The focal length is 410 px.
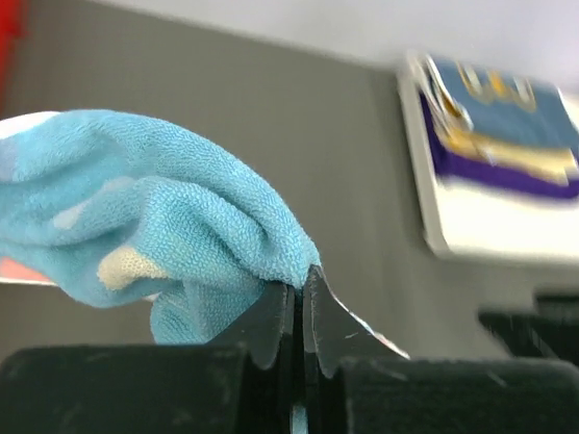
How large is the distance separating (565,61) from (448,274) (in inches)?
16.43

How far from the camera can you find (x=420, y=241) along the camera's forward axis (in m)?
0.53

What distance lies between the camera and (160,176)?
13.2cm

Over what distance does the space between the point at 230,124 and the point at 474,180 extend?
1.054 feet

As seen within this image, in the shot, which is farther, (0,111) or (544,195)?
(544,195)

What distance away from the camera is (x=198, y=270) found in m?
0.12

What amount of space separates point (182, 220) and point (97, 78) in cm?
39.8

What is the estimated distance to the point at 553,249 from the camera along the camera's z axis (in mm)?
572

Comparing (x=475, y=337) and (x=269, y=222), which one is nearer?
(x=269, y=222)

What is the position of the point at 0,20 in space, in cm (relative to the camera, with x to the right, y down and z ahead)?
(-26.4, -18.0, 37.6)

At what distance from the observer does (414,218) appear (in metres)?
0.54

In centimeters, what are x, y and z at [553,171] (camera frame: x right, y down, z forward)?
(38.1, -6.6, 57.6)

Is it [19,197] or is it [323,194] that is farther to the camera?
[323,194]

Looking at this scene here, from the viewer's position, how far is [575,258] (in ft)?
1.95

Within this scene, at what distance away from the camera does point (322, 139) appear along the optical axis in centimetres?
52.7

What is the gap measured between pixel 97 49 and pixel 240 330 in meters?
0.47

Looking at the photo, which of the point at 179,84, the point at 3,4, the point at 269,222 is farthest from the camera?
the point at 179,84

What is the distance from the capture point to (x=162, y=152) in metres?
0.13

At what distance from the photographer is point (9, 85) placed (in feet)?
1.34

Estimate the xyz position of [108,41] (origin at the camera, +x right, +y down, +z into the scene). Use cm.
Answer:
(-20.7, -20.1, 46.8)

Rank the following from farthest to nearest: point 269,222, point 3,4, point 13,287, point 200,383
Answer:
point 3,4 → point 13,287 → point 269,222 → point 200,383

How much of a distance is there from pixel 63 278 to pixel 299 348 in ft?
0.32

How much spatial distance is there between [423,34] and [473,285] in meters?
0.35
